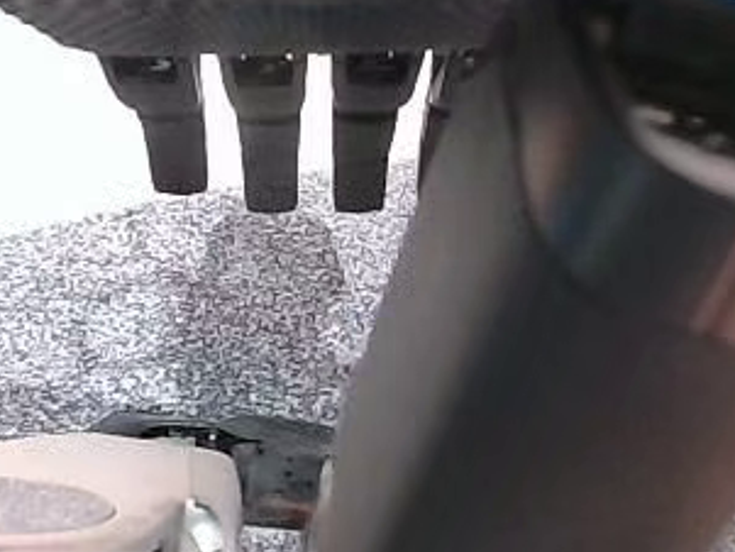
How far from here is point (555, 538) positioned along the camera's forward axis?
2.87 inches

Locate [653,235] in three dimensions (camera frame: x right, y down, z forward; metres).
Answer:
(0.021, -0.003, 0.056)

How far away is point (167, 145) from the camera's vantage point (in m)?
0.16

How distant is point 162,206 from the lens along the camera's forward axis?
47.4cm

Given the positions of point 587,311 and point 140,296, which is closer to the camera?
point 587,311

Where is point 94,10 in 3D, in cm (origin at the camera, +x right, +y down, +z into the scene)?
(-2.8, -2.7, 7.1)

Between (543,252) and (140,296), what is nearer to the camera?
(543,252)

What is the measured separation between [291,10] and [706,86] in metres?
0.04

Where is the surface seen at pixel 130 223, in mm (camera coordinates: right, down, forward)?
(-155, -34, 466)

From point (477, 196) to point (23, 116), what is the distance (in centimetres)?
46.8

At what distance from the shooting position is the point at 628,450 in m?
0.07

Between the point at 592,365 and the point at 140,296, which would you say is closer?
the point at 592,365

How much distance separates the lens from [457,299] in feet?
0.22

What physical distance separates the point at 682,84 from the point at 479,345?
2.6 cm

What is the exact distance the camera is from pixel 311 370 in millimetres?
481

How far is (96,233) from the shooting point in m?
0.46

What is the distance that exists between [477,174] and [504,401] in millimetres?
20

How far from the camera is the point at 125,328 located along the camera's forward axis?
0.46 m

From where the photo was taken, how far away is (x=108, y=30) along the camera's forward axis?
3.06 inches

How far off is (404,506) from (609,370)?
0.03m

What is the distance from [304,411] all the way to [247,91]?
1.188 ft
